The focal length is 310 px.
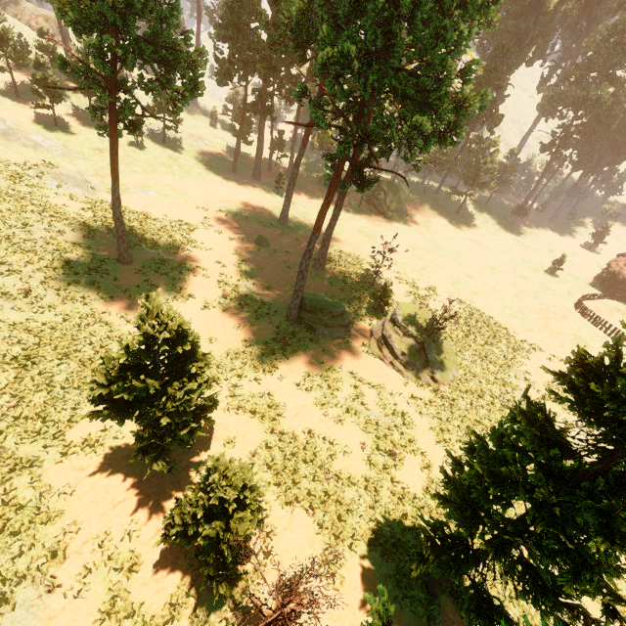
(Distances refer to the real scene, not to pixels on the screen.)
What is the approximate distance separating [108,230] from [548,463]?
31.3m

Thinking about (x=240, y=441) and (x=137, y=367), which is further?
(x=240, y=441)

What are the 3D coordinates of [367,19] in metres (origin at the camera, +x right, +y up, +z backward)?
(2.45, 13.28, -14.14)

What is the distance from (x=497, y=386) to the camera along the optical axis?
26031mm

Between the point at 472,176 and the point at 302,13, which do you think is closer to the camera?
the point at 302,13

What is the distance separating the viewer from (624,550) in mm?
6047

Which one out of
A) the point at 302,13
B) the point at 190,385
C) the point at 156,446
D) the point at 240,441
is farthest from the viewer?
the point at 302,13

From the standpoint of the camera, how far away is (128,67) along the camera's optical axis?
15688 millimetres

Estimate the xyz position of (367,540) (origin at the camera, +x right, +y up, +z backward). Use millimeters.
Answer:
(2401, -10058, -13844)

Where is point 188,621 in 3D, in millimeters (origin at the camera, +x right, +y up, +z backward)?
(-4109, -10167, -10312)

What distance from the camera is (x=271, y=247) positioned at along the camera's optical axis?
34.5 meters

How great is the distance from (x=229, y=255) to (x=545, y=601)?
29699 millimetres

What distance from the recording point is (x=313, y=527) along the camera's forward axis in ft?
43.8

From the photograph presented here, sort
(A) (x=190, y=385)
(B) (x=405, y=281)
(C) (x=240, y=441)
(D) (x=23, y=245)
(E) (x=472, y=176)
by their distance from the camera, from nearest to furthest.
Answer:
(A) (x=190, y=385) < (C) (x=240, y=441) < (D) (x=23, y=245) < (B) (x=405, y=281) < (E) (x=472, y=176)

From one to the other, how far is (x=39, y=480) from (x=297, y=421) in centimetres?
1175

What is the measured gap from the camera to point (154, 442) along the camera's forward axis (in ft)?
37.3

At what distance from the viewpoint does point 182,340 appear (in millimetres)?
10734

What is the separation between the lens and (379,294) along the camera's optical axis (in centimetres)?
2875

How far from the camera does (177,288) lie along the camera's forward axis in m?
24.3

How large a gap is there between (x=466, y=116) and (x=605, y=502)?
666 inches

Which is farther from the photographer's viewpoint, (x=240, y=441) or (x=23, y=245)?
(x=23, y=245)

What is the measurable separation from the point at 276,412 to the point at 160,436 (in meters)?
8.04

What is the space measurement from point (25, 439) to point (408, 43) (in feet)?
92.1
